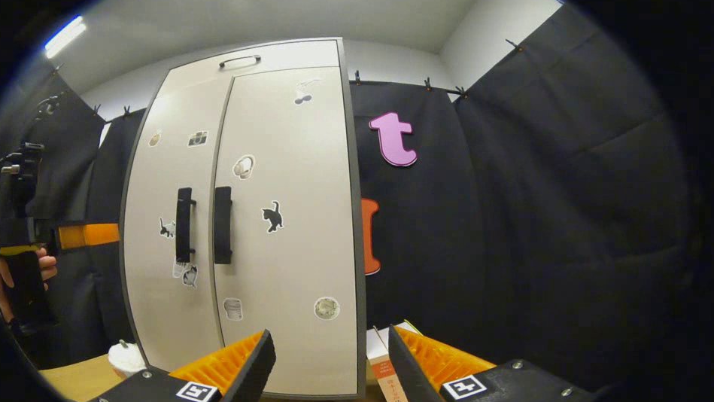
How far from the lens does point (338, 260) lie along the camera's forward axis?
0.386 metres

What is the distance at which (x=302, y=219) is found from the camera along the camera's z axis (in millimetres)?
393

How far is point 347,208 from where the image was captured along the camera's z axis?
40.8 centimetres

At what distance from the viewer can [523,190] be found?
2.315ft

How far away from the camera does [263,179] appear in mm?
401

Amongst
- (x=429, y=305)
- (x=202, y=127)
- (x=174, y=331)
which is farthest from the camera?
(x=429, y=305)

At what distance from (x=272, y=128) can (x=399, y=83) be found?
2.836ft

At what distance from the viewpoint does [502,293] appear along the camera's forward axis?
72.1cm

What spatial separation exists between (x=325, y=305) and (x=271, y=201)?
0.729 ft

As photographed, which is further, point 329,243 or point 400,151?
point 400,151

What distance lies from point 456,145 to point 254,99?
2.675 feet

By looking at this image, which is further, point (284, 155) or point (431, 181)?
point (431, 181)

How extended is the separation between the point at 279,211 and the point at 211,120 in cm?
29.1

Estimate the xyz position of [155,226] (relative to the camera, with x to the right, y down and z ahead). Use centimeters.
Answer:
(-40.6, 5.0, 36.0)

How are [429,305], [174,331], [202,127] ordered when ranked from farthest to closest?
[429,305] > [202,127] > [174,331]

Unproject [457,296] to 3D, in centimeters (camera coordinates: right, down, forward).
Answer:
(39.5, 39.8, 79.8)

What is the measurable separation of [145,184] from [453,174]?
1013mm

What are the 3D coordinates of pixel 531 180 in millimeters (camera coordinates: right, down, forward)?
(610, -94, 671)

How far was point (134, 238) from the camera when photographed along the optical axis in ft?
1.137

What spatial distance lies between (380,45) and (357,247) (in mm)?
1972

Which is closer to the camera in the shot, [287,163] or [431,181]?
[287,163]

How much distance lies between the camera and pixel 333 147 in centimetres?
43.1

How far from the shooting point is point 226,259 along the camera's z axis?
12.90 inches
